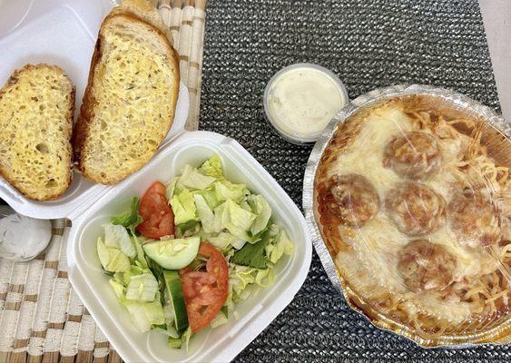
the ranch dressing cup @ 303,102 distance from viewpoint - 20.6 in
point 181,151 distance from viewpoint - 19.3 in
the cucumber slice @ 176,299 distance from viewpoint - 17.8 in
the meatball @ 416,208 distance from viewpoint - 18.2 in
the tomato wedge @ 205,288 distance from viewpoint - 18.0 in
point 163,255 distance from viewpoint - 17.9 in
